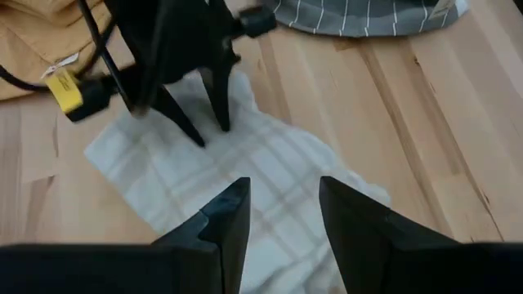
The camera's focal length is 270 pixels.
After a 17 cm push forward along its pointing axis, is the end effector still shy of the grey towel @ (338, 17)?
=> Yes
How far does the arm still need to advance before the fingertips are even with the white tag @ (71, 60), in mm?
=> 243 mm forward.
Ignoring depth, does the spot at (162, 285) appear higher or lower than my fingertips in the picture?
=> The spot at (162, 285) is lower in the picture.
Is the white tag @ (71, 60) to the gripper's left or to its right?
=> Left, I think.
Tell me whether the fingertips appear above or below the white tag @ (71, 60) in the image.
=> The fingertips appear below the white tag @ (71, 60) in the image.
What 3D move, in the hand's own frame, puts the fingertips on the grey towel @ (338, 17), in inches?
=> Go 3.4 in right, 3.6 in up and 10.6 in forward.
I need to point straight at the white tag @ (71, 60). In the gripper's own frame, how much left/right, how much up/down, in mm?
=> Aligning the claw with the white tag @ (71, 60) in the gripper's own frame takes 243 mm left and 42 mm up.
